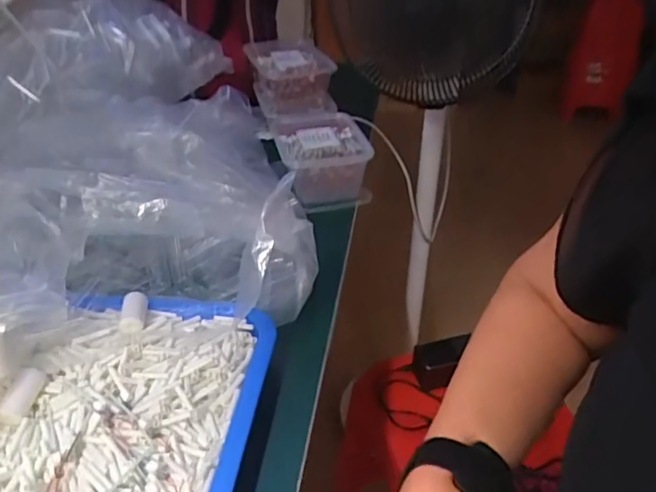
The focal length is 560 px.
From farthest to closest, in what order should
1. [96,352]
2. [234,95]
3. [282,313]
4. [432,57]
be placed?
[432,57] > [234,95] > [282,313] > [96,352]

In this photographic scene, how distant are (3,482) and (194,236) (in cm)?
24.5

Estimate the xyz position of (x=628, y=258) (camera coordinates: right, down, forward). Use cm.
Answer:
(15.8, 0.6, 29.6)

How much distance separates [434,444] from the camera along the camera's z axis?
340 mm

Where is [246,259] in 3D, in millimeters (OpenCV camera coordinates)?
(-71, 11, 487)

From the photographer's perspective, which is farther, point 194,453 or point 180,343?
point 180,343

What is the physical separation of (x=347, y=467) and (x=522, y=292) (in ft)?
2.441

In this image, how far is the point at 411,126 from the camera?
4.647 feet

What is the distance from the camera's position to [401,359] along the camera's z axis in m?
0.839

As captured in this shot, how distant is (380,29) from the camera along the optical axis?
926 mm

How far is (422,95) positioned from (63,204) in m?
0.510

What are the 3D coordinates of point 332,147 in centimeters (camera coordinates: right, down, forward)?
(0.5, -13.0, 73.9)

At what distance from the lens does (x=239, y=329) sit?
1.588 feet

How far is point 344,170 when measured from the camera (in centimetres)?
71.7

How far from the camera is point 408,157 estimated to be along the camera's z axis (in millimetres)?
1437

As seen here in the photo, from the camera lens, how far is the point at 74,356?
0.458 metres

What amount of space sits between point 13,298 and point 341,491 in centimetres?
78.6

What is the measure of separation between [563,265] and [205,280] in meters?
0.354

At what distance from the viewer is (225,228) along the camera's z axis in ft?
1.723

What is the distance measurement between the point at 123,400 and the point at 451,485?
0.250m

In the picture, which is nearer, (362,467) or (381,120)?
(362,467)

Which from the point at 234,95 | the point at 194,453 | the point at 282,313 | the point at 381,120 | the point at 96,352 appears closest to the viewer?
the point at 194,453

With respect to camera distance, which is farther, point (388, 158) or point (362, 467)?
point (388, 158)
